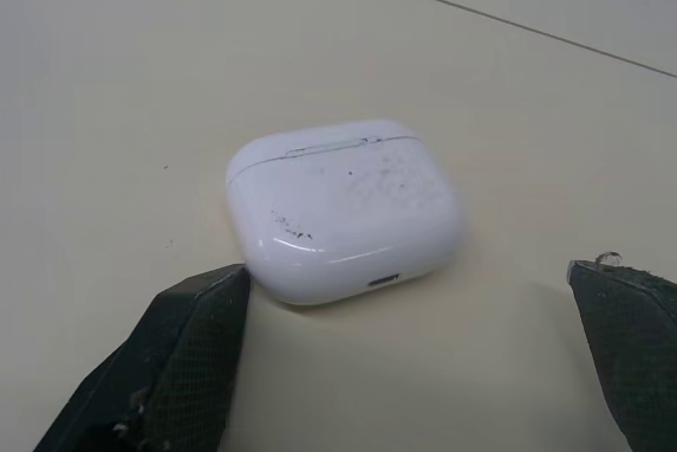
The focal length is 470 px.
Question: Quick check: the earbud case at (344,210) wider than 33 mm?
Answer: Yes

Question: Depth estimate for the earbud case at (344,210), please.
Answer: About 0.098 m

